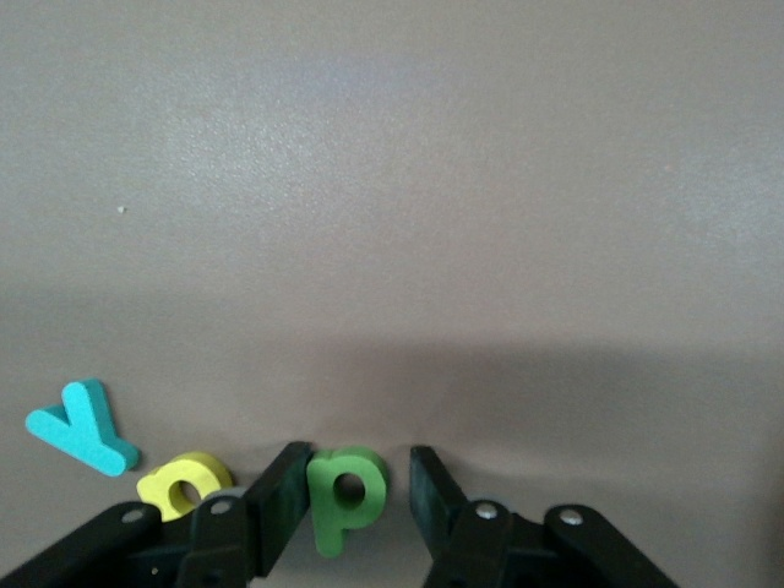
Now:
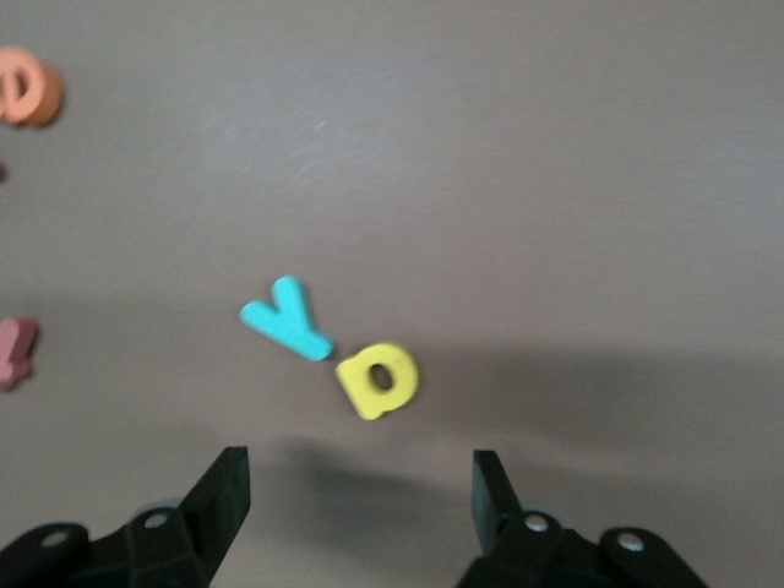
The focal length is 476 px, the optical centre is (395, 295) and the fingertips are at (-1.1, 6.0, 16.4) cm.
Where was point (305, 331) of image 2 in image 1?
[100, 442]
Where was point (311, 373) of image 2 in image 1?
[110, 489]
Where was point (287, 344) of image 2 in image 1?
[80, 458]
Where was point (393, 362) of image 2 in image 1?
[198, 480]
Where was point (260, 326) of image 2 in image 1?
[48, 437]
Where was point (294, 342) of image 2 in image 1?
[88, 455]
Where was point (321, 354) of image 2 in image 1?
[119, 469]
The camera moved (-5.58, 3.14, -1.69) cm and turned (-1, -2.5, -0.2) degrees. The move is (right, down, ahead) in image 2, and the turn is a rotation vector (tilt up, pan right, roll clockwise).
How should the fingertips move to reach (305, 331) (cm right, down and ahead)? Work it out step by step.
Match in image 1: (100, 442)
Lens distortion: small
Corrected for the turn = (100, 442) rotated by (1, 2.5, 0.2) degrees = (129, 428)
Shift in x = 129 - 305 = -176 px
Pixels from centre = 129 - 395 = -266 px
Depth = (focal length * move right - pixels from centre * move ahead) / shift = (476 * (-5.58) - (-266) * (-1.69)) / (-176) = (-2656.08 - 449.54) / (-176) = -3105.62 / (-176) = 17.6 cm
Right of the camera = (x - centre x) * depth / focal length = (305 - 395) * 17.6 / 476 = -3.3 cm
Down from the camera = (y - centre y) * depth / focal length = (331 - 295) * 17.6 / 476 = 1.3 cm
From the fingertips = (right, down, depth) - fingertips = (-3.3, 1.3, 17.6) - (-1.1, 6.0, 16.4) = (-2.2, -4.7, 1.2) cm
Would closing now pinch that exact spot? no
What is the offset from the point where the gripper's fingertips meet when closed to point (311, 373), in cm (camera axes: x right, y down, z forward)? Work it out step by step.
Match in image 1: (110, 489)
Lens distortion: small
Corrected for the turn = (110, 489) rotated by (1, 2.5, 0.2) degrees = (139, 474)
Shift in x = 139 - 311 = -172 px
Pixels from centre = 139 - 395 = -256 px
Depth = (focal length * move right - pixels from centre * move ahead) / shift = (476 * (-5.58) - (-256) * (-1.69)) / (-172) = (-2656.08 - 432.64) / (-172) = -3088.72 / (-172) = 18.0 cm
Right of the camera = (x - centre x) * depth / focal length = (311 - 395) * 18.0 / 476 = -3.2 cm
Down from the camera = (y - centre y) * depth / focal length = (373 - 295) * 18.0 / 476 = 2.9 cm
From the fingertips = (right, down, depth) - fingertips = (-3.2, 2.9, 18.0) - (-1.1, 6.0, 16.4) = (-2.1, -3.1, 1.6) cm
Would closing now pinch that exact spot? no
